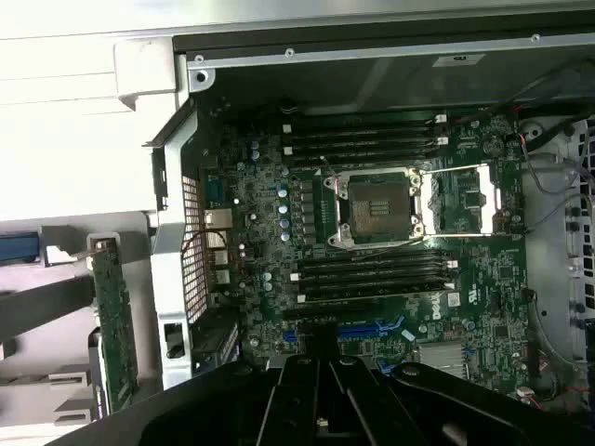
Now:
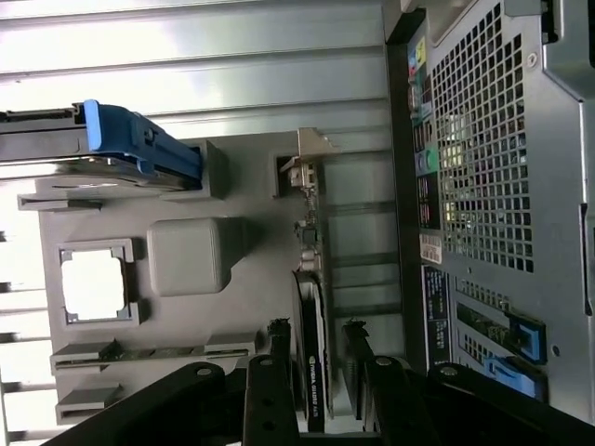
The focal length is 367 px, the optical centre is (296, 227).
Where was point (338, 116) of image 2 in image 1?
hidden
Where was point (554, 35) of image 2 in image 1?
[166, 204]
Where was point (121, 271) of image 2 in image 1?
out of view
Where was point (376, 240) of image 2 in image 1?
hidden
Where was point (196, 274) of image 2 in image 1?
out of view
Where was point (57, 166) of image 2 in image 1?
out of view
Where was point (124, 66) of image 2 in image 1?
out of view
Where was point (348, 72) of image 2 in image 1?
hidden
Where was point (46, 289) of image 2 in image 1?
out of view
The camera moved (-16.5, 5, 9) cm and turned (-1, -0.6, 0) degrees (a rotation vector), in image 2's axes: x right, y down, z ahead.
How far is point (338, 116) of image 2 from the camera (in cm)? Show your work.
Match in image 1: hidden, so can't triangulate
Depth by eye ≈ 27.8 cm
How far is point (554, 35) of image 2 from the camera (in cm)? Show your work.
Match in image 1: (166, 204)
Lens distortion: small
Without the rotation = (166, 204) rotated by (1, 0.6, 0) degrees = (170, 198)
Parallax in x = 170 − 554 = -384 px
Pixels from centre = 170 − 296 = -126 px
Depth = (focal length × move right − pixels from centre × move ahead) / parallax = (367 × (-16.5) − (-126) × 9) / (-384) = (-6055.5 − (-1134)) / (-384) = -4921.5 / (-384) = 12.8 cm
